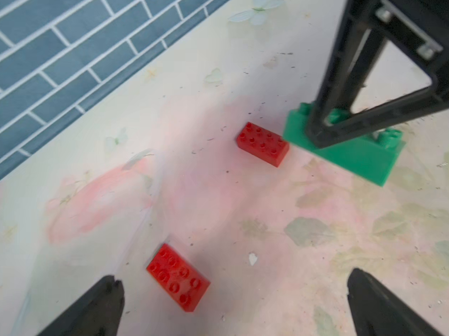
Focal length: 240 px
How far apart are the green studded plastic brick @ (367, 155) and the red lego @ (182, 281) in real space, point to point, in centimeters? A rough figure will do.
Somewhere around 21 centimeters.

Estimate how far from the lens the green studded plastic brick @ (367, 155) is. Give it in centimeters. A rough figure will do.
It's about 14 centimeters away.

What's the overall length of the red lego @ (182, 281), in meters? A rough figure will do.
Approximately 0.07 meters.

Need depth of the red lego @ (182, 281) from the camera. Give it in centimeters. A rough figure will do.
25 centimeters, roughly.

